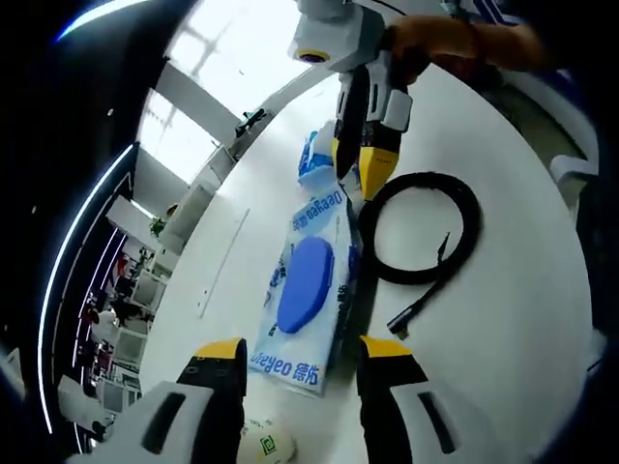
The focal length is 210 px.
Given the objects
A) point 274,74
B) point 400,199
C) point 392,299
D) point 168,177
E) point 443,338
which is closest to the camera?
point 443,338

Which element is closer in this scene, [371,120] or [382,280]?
[371,120]

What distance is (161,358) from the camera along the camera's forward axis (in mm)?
438

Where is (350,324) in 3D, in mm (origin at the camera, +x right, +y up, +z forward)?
(39, -73, 172)

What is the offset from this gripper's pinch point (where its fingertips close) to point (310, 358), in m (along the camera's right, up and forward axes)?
(0.006, -0.050, 0.035)

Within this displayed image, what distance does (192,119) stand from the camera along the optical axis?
2.167 m

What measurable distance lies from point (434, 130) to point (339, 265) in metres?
0.249

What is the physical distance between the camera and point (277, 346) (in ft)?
0.625

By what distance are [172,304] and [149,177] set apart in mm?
4424

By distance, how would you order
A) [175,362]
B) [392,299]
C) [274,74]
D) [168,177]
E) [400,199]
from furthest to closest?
[168,177]
[274,74]
[175,362]
[400,199]
[392,299]

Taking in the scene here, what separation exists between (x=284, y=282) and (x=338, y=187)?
5.28 inches

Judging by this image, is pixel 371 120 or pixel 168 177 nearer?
pixel 371 120

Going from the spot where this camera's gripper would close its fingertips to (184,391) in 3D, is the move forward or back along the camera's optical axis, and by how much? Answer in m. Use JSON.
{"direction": "back", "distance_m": 0.074}

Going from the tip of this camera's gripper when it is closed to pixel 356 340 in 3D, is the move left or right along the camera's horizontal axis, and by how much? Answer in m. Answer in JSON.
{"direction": "right", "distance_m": 0.045}

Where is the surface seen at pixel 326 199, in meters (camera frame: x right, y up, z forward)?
(0.024, 0.056, 0.255)

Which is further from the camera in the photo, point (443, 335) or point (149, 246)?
point (149, 246)

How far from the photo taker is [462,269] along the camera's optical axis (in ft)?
0.422

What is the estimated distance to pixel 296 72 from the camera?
157.3 centimetres

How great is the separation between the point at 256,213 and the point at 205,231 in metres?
0.397

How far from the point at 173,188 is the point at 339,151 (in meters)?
4.576

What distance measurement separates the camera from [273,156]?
66.1 cm

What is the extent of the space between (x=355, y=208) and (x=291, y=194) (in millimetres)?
171

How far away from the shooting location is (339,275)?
0.179 meters

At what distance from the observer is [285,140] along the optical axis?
2.246ft

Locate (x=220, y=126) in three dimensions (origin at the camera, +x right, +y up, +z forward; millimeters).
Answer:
(-1187, 1598, 2265)

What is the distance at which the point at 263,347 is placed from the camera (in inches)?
7.87

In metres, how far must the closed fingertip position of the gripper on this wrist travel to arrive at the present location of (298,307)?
0.077
